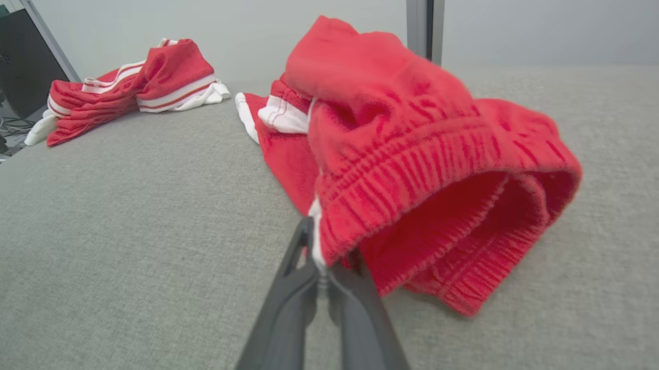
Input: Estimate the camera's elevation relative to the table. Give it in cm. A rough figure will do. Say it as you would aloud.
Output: Fifteen centimetres
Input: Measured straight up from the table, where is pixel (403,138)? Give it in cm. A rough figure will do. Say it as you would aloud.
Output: Ten centimetres
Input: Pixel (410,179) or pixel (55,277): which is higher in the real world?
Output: Pixel (410,179)
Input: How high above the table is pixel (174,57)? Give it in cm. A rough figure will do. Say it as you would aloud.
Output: Four centimetres
